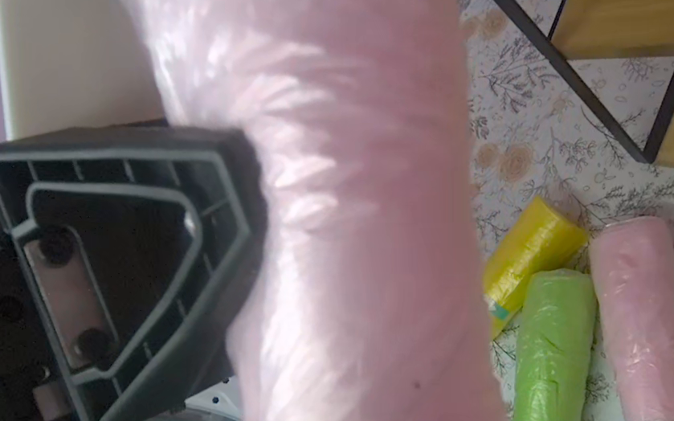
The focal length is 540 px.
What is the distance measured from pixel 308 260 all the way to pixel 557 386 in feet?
1.25

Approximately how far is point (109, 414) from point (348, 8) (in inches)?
3.60

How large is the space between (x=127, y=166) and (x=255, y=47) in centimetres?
3.5

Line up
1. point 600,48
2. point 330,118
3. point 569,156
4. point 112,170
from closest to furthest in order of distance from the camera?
point 330,118 < point 112,170 < point 600,48 < point 569,156

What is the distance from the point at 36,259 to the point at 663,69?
50.5 cm

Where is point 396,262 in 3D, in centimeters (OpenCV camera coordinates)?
(0.8, 0.7, 7.3)

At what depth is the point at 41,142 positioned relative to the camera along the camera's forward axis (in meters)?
0.11

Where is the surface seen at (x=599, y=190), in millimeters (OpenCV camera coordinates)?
(236, -15, 471)

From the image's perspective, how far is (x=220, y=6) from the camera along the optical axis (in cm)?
7.7

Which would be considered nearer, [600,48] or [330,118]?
[330,118]

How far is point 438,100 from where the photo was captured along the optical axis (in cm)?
7.9

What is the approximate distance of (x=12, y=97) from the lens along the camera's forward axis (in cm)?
12.0

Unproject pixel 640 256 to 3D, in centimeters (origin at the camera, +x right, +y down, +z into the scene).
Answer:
(22.2, 3.2, 37.7)

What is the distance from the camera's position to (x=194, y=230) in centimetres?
8.8

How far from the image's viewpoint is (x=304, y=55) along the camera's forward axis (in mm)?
74

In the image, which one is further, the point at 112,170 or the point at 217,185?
the point at 112,170

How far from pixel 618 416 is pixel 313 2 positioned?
42.1 centimetres

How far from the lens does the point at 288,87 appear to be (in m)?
0.07

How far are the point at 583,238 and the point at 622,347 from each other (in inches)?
4.56

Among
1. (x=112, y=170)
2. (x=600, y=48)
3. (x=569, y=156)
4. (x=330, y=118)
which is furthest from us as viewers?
(x=569, y=156)

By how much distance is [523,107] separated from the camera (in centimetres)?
57.2

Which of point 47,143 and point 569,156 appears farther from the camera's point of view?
point 569,156

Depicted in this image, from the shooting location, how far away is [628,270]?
14.81 inches
